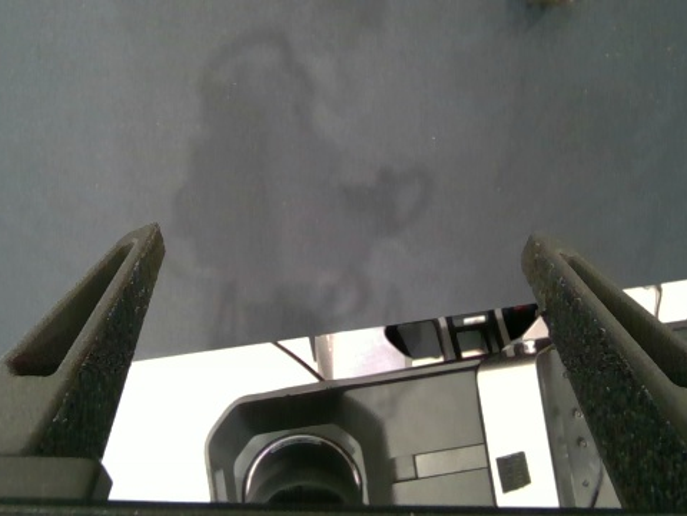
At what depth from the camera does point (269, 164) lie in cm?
26.7

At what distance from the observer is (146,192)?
26.1 centimetres

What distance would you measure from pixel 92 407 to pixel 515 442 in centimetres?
38.4

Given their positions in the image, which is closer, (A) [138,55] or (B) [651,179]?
(A) [138,55]

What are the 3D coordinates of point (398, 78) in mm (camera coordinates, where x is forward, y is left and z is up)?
(262, -30, 100)

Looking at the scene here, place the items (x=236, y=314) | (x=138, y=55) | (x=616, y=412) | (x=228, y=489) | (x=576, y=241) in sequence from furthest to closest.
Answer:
(x=228, y=489), (x=576, y=241), (x=236, y=314), (x=138, y=55), (x=616, y=412)

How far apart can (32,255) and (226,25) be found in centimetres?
17.5

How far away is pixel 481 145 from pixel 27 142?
25.9cm

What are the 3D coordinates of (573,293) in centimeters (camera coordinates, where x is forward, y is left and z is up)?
(10.4, -4.9, -0.8)

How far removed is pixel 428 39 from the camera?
0.26 m

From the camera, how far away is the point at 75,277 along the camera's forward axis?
0.888ft

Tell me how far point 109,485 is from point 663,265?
375 mm

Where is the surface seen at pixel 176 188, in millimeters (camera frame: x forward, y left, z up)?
(263, 97, 40)

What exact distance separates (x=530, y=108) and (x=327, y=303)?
0.17m

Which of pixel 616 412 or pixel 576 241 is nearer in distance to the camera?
pixel 616 412

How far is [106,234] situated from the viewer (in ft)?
0.87

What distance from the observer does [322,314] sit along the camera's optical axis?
1.013 ft

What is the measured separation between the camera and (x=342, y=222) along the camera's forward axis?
0.945ft

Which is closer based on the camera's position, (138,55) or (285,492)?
(138,55)

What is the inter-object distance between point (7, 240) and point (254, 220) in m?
0.14

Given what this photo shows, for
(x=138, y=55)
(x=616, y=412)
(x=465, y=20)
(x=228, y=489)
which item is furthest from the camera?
(x=228, y=489)

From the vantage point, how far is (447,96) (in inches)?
10.65

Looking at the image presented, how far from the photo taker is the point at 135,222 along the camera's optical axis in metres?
0.27
